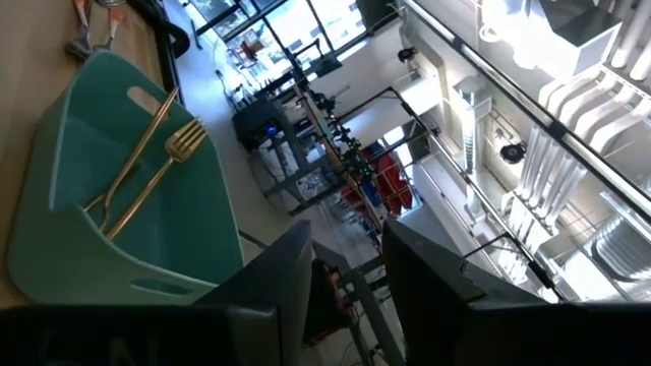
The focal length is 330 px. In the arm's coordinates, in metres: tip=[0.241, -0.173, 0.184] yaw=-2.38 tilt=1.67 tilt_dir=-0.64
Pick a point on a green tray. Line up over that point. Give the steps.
Green tray: pixel (173, 255)
Going straight down, the gripper lands: below the image
Error right in the image ≈ -0.008 m
Error up in the image ≈ 0.186 m
Image right, in the arm's axes = (cos(yaw), sin(yaw)) = (cos(-2.38), sin(-2.38)) = (-0.724, -0.690)
Image up, in the arm's axes = (-sin(yaw), cos(yaw)) = (0.690, -0.724)
Move = error right × image right + error up × image up = -0.008 × (-0.724, -0.690) + 0.186 × (0.690, -0.724) = (0.134, -0.129) m
Target = tip + move = (0.241, -0.173) + (0.134, -0.129) = (0.375, -0.302) m
Length of the move = √(0.134² + (-0.129)²) = 0.186 m
Already lined up (within 0.02 m)? 0.186 ≥ 0.02, so no
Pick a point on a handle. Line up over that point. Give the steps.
Handle: pixel (157, 179)
Going straight down, the gripper lands: below the image
Error right in the image ≈ -0.074 m
Error up in the image ≈ 0.186 m
Image right, in the arm's axes = (cos(yaw), sin(yaw)) = (cos(-2.38), sin(-2.38)) = (-0.724, -0.690)
Image up, in the arm's axes = (-sin(yaw), cos(yaw)) = (0.690, -0.724)
Move = error right × image right + error up × image up = -0.074 × (-0.724, -0.690) + 0.186 × (0.690, -0.724) = (0.182, -0.084) m
Target = tip + move = (0.241, -0.173) + (0.182, -0.084) = (0.423, -0.257) m
Length of the move = √(0.182² + (-0.084)²) = 0.200 m
Already lined up (within 0.02 m)? 0.200 ≥ 0.02, so no
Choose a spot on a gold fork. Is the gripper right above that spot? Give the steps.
Gold fork: pixel (184, 141)
Going straight down, the gripper lands: below the image
Error right in the image ≈ -0.098 m
Error up in the image ≈ 0.240 m
Image right, in the arm's axes = (cos(yaw), sin(yaw)) = (cos(-2.38), sin(-2.38)) = (-0.724, -0.690)
Image up, in the arm's axes = (-sin(yaw), cos(yaw)) = (0.690, -0.724)
Move = error right × image right + error up × image up = -0.098 × (-0.724, -0.690) + 0.240 × (0.690, -0.724) = (0.237, -0.106) m
Target = tip + move = (0.241, -0.173) + (0.237, -0.106) = (0.478, -0.279) m
Length of the move = √(0.237² + (-0.106)²) = 0.260 m
Lined up (within 0.02 m)? 0.260 ≥ 0.02, so no
